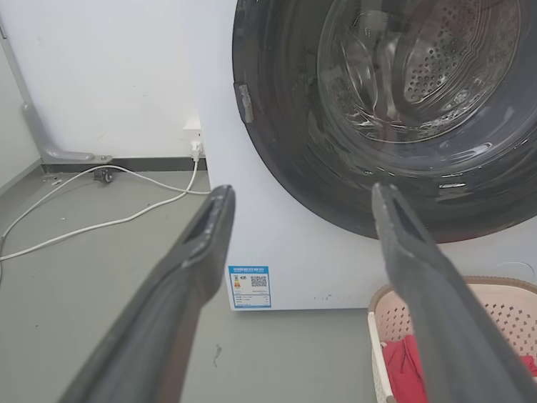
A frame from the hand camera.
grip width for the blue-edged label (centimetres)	7.0
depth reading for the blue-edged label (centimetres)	62.4
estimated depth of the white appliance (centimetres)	60.6
